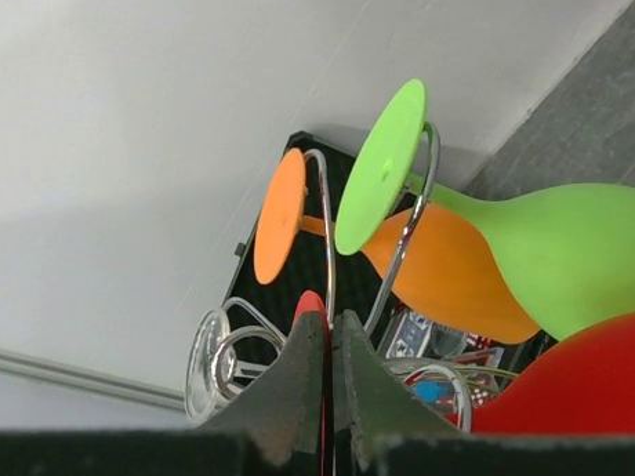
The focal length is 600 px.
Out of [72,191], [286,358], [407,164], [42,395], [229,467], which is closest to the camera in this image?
[229,467]

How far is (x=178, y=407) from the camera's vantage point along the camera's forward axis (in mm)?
1125

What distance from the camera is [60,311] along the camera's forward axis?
37.81 inches

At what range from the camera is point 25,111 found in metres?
0.72

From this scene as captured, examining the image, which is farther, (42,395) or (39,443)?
(42,395)

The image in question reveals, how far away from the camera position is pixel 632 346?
168 mm

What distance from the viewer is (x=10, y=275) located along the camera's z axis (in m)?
0.90

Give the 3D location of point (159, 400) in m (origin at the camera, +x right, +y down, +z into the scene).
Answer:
(-0.293, 0.304, 1.108)

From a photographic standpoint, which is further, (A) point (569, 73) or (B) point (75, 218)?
(B) point (75, 218)

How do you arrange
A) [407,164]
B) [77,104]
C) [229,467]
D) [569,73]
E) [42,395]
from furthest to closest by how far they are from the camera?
[42,395] > [77,104] > [569,73] > [407,164] > [229,467]

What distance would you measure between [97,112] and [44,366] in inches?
20.55

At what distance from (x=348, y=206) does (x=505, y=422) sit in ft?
0.43

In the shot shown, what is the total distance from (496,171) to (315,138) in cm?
22.7

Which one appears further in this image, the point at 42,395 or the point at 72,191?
the point at 42,395

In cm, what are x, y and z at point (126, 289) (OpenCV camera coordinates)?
(-29.7, 8.0, 93.6)

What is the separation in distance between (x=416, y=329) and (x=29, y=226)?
555mm

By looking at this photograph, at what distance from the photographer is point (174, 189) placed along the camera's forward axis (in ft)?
2.68

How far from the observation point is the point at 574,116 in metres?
0.64

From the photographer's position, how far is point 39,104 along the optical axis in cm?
72.0

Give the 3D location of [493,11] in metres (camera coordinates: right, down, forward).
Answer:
(0.196, -0.251, 0.663)

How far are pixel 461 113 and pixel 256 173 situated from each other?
0.28 metres

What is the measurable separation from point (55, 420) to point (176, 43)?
67.6 centimetres

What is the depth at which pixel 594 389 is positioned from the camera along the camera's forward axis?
0.16m
